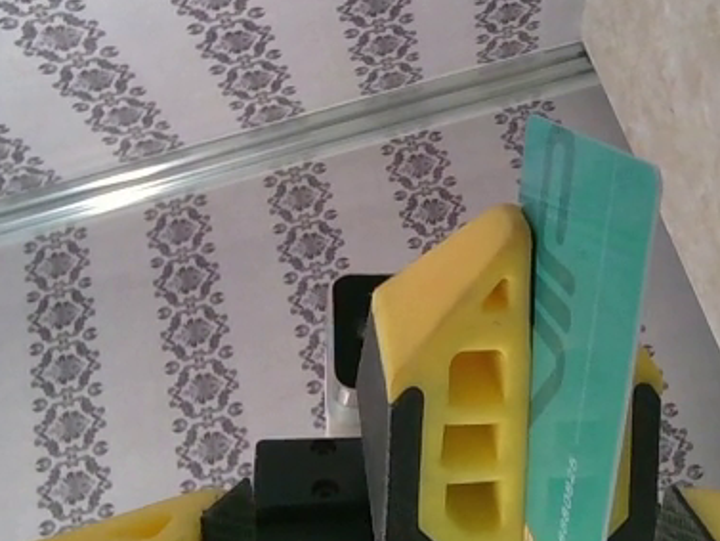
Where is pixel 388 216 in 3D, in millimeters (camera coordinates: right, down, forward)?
(32, -58, 810)

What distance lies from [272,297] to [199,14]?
0.939ft

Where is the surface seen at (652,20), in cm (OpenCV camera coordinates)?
(23.2, -19.9, 56.7)

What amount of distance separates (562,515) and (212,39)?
2.173 ft

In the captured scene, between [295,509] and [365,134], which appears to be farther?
[365,134]

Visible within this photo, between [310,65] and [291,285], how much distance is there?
22.6cm

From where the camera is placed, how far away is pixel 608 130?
78.5 cm

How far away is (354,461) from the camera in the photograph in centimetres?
18.8

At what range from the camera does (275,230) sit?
825 mm

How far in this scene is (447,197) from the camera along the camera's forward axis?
2.644ft

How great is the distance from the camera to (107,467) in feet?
2.488

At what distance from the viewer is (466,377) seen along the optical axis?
0.134m

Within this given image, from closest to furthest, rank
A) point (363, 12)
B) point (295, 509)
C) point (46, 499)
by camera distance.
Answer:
1. point (295, 509)
2. point (363, 12)
3. point (46, 499)

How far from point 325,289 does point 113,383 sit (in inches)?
9.06

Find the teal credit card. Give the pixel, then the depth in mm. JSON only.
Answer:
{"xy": [587, 348], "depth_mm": 107}

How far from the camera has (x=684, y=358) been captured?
0.692m

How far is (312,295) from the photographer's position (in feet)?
2.592

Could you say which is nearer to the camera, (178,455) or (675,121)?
(675,121)
